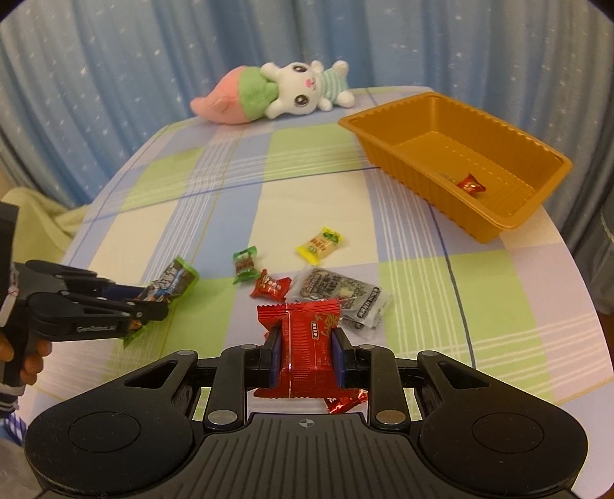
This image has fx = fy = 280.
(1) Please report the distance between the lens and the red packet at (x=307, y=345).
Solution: The camera depth at the red packet at (x=307, y=345) is 12.5 centimetres.
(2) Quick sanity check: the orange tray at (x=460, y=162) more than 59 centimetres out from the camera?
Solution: no
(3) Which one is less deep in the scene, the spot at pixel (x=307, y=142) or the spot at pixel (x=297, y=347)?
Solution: Comparing the spot at pixel (x=307, y=142) and the spot at pixel (x=297, y=347), the smaller distance from the camera belongs to the spot at pixel (x=297, y=347).
